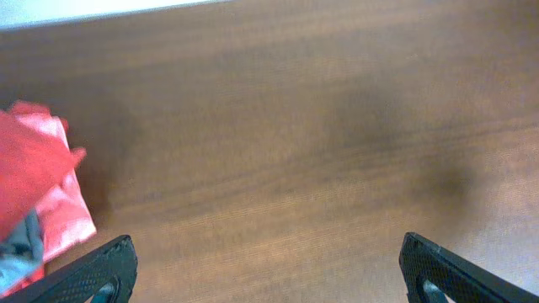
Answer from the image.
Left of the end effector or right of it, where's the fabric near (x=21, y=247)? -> Left
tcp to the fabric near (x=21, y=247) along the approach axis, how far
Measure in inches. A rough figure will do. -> 5 inches
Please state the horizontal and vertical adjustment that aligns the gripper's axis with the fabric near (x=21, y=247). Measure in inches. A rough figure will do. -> 10 inches to the left / 5 inches down
